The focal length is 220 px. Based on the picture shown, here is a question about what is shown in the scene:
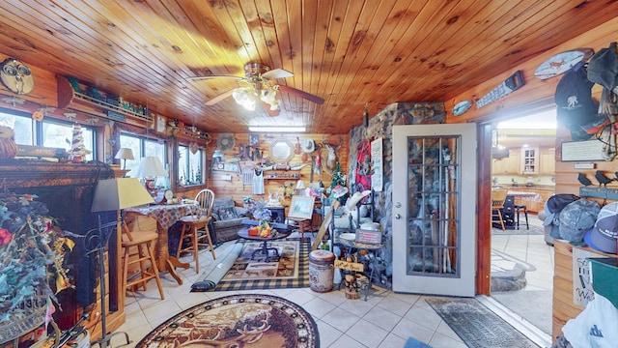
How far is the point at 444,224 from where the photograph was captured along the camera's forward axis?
106 inches

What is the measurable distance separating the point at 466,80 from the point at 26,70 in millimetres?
4003

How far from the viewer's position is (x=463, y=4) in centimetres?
117

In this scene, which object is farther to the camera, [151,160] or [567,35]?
[151,160]

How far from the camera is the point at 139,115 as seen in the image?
3.14 meters

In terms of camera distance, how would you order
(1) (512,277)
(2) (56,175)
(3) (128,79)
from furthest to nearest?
(1) (512,277)
(3) (128,79)
(2) (56,175)

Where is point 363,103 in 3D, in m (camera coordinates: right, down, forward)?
(0.75, -0.96, 3.04)

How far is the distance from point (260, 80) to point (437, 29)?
4.30ft

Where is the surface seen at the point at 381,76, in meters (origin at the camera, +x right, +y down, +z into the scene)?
(0.70, -0.94, 2.13)

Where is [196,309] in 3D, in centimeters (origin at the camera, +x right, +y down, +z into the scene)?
(-119, 144, 234)

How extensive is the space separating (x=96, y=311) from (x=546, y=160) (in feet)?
36.8

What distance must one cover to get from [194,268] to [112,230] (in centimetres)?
164

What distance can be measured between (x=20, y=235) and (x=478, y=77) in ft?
12.0

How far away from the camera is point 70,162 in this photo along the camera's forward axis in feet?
5.76

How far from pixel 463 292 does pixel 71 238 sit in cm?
389

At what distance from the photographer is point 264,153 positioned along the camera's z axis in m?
5.51

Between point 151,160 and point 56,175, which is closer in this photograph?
point 56,175

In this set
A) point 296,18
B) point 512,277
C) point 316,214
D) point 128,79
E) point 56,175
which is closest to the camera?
point 296,18

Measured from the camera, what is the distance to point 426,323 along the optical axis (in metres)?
2.13

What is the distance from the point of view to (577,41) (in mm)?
1461

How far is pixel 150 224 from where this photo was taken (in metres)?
3.19

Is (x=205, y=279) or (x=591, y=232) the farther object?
(x=205, y=279)

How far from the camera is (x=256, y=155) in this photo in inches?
214
